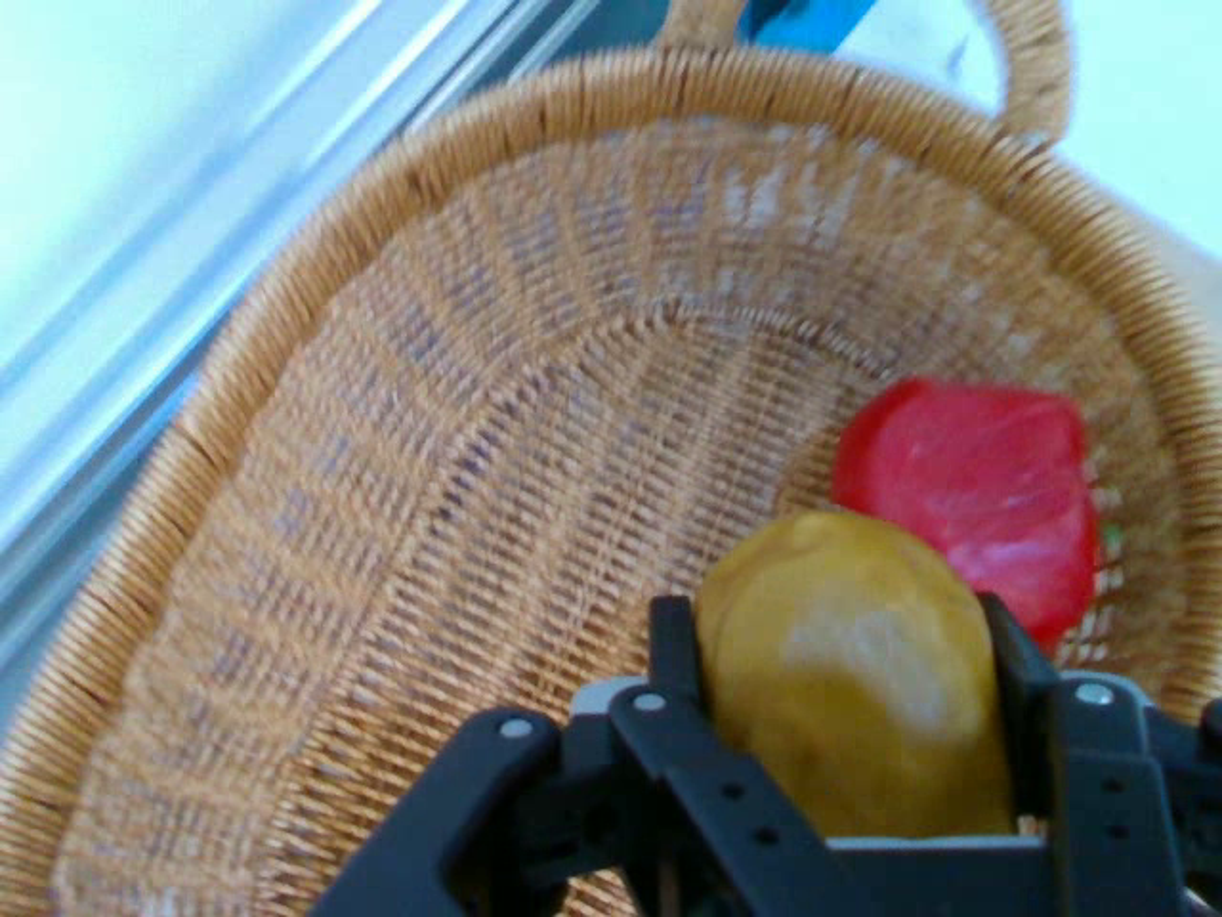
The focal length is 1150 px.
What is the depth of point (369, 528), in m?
0.341
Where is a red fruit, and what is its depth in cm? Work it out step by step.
Position in the image: (974, 467)
Edge pixels: (877, 397), (1095, 550)
Size in the image = sqrt((1095 - 877)^2 + (550 - 397)^2) = 266 px
Actual size ≈ 6.4 cm
Distance from the camera = focal length * actual size / size in the image = 1150 * 6.4 / 266 = 27.7 cm
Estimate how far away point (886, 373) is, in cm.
35.0
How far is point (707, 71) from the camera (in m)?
0.309
